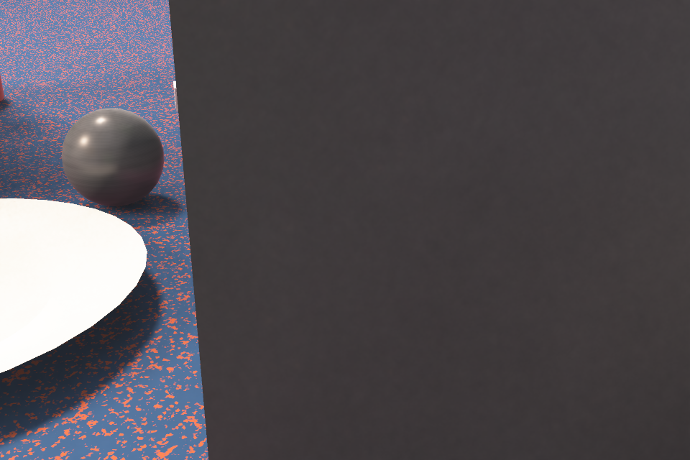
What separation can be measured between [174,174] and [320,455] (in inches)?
10.83

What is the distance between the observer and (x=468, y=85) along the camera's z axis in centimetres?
14.2

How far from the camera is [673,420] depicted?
17.8cm

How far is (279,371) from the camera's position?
164 mm

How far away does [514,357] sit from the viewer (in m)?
0.168

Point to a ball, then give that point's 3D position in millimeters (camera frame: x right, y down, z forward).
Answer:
(113,157), at (-110, -35, 340)

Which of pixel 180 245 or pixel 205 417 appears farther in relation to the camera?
pixel 180 245

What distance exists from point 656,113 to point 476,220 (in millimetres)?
42

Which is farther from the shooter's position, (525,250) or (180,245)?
(180,245)

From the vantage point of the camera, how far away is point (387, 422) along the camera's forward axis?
0.565 feet

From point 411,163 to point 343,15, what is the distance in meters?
0.033

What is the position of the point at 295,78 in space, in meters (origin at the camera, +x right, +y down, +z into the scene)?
(-0.010, -0.029, 0.139)

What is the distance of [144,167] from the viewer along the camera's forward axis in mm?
349

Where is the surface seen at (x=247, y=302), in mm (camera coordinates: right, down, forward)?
(-21, 16, 157)

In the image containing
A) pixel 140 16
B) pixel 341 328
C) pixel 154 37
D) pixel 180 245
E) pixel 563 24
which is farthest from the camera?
pixel 140 16

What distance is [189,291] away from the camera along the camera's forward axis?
282 millimetres

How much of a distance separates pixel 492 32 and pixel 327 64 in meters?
0.033

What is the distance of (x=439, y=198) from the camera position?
0.151 m
